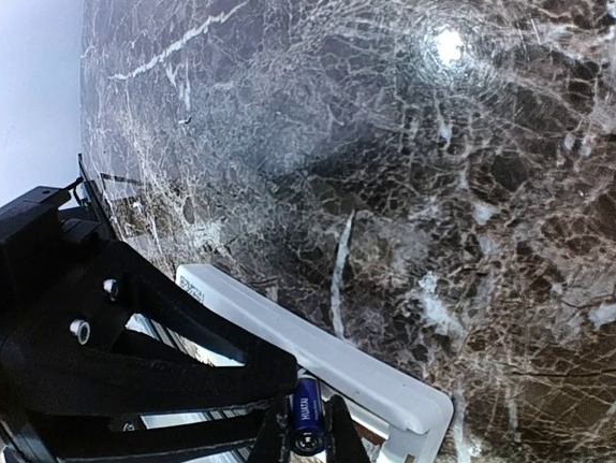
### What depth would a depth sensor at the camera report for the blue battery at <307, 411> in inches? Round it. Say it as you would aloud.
four inches

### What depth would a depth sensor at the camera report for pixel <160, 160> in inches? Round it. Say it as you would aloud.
nine inches

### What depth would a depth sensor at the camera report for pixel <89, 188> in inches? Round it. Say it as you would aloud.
twenty inches

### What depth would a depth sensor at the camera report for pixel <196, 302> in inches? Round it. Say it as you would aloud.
five inches

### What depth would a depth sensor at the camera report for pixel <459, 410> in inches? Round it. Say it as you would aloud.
four inches

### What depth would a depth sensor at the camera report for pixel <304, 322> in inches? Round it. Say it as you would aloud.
five inches

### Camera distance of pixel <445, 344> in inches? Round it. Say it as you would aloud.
four inches

